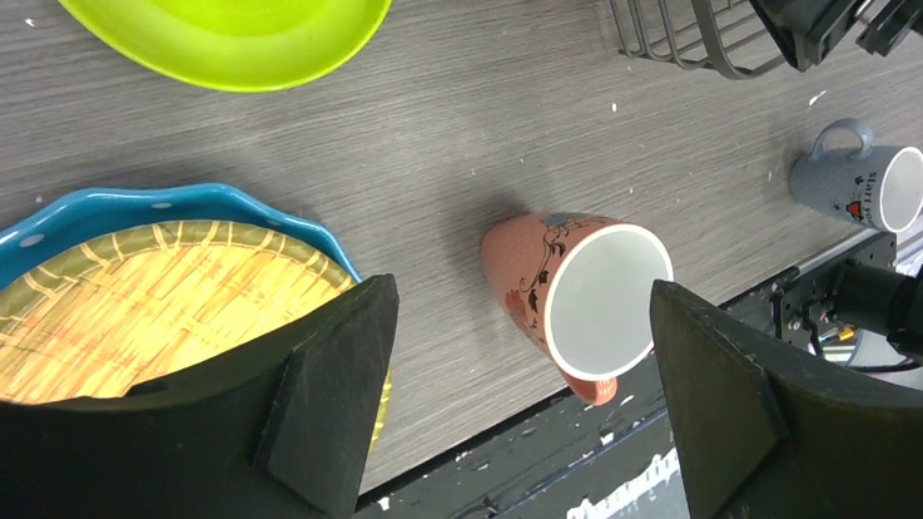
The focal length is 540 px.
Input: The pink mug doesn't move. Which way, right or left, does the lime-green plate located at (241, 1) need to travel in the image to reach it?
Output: right
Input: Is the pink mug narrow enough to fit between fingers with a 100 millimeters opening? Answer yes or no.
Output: yes
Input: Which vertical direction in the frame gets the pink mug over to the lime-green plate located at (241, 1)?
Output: up
